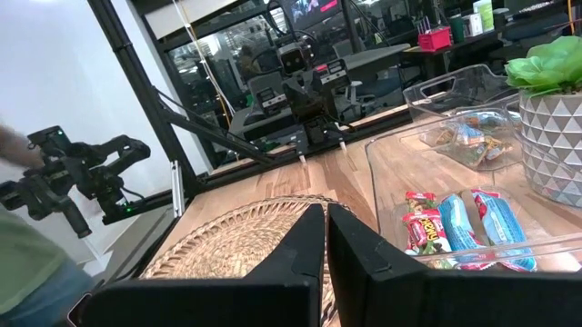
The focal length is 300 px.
Taking 20 inches as the threshold, is point (317, 21) beyond it from the camera?
Yes
How far into the scene is point (539, 295), counting from the camera? (in inches)
1.4 inches
camera to point (255, 139) distance pls
(in inches)
45.6 inches
Based on this photo, what's the distance between point (539, 295) and point (352, 133)? (in inches)
30.5 inches
